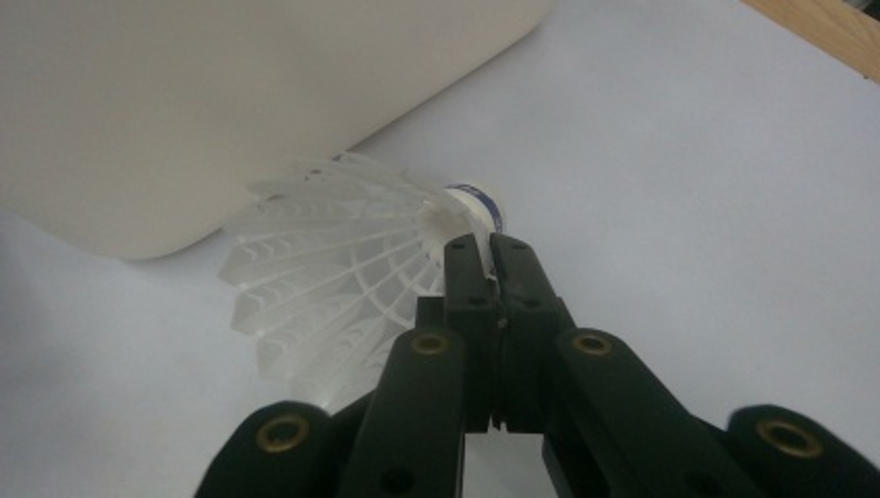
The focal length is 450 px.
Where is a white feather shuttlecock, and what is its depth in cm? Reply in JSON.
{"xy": [343, 281], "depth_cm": 15.5}
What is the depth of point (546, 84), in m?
0.227
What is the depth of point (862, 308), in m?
0.191
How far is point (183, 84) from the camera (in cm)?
11.2
